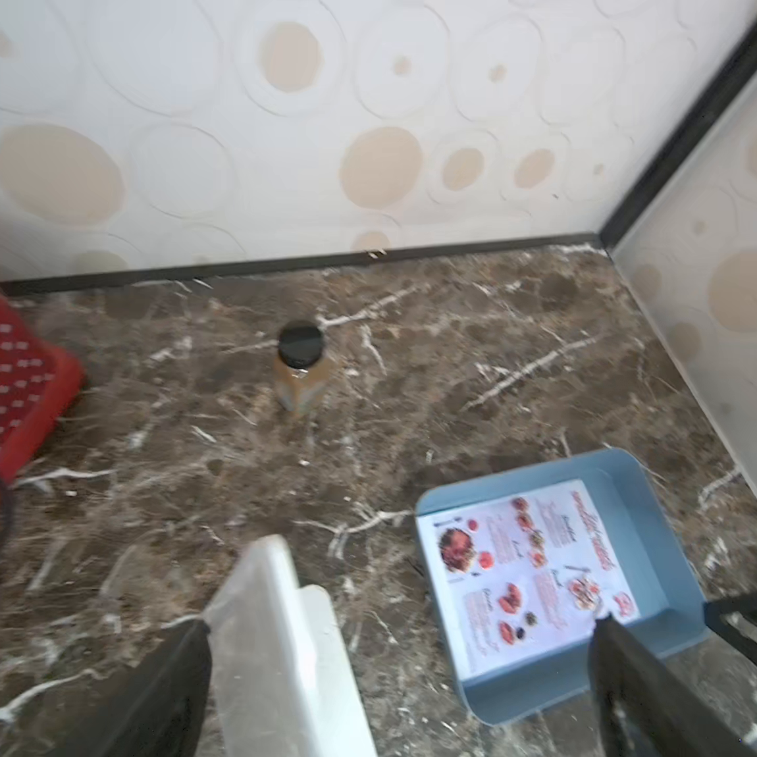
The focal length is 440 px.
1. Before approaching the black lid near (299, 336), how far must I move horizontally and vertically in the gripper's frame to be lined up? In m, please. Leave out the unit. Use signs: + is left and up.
0.088, -0.048
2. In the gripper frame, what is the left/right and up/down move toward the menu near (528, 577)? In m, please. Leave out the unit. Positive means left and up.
-0.132, -0.268
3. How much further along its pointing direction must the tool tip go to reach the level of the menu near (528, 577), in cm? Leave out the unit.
25.8
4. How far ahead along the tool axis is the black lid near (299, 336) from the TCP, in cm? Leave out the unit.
31.4
